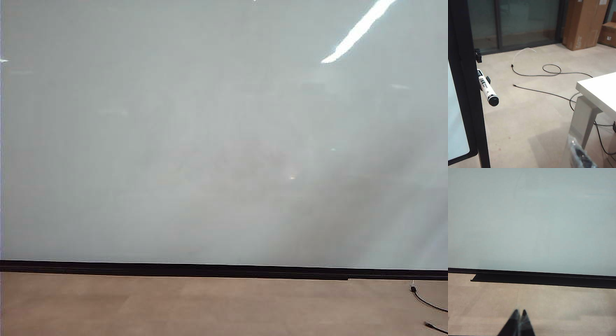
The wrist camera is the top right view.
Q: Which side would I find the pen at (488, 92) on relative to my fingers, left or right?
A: Left
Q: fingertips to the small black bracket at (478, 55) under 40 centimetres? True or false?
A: True
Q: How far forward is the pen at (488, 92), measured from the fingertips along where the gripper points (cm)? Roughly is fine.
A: 13 centimetres
